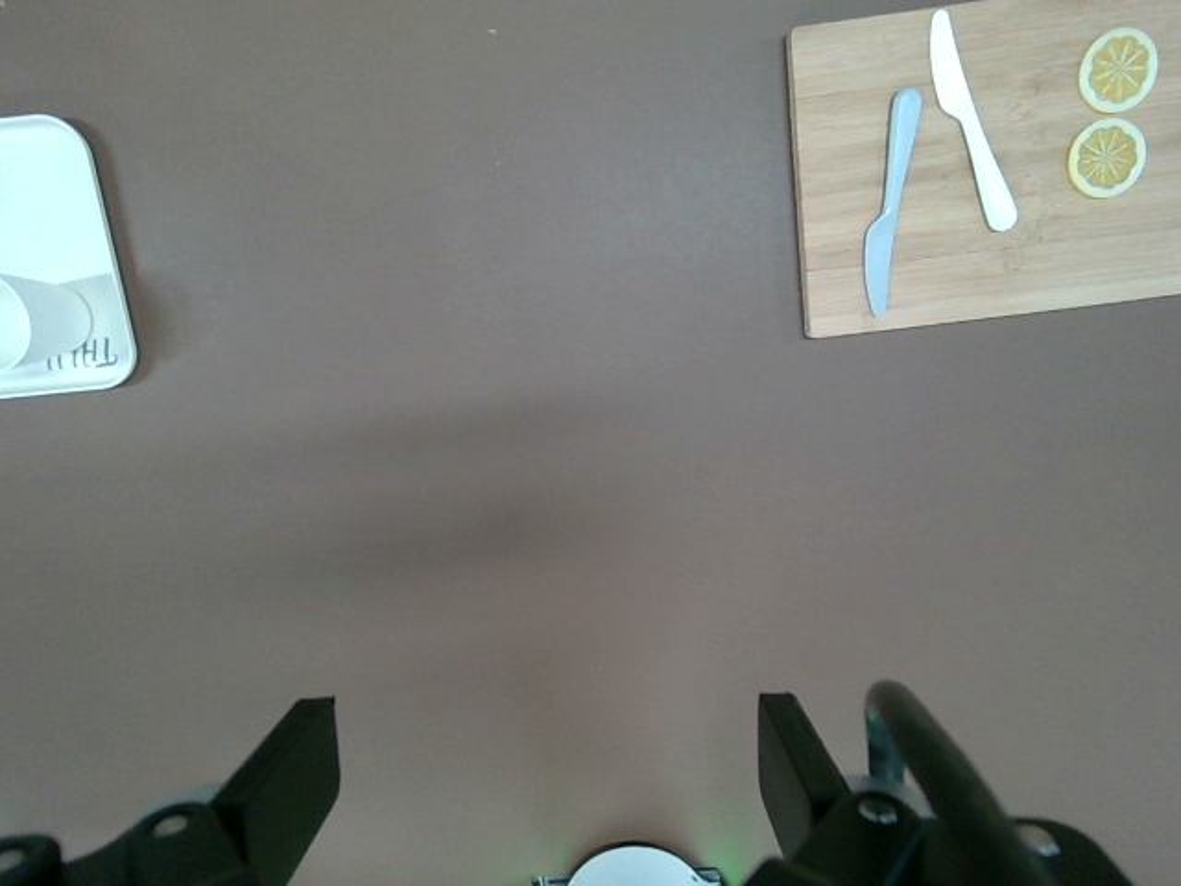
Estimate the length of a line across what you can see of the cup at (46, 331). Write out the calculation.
Physical size ≈ 6.0 cm
Opposite edges: (46, 283), (46, 359)
Size in pixels = 359 - 283 = 76 px
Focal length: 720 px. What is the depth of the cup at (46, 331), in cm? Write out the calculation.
Distance from the camera = focal length × physical size / size in pixels = 720 × 6.0 / 76 = 56.8 cm
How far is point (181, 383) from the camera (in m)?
0.619
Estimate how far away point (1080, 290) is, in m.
0.589
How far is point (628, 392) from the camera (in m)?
0.617
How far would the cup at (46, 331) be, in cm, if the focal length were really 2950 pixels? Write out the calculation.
Distance from the camera = focal length × physical size / size in pixels = 2950 × 6.0 / 76 = 232.9 cm
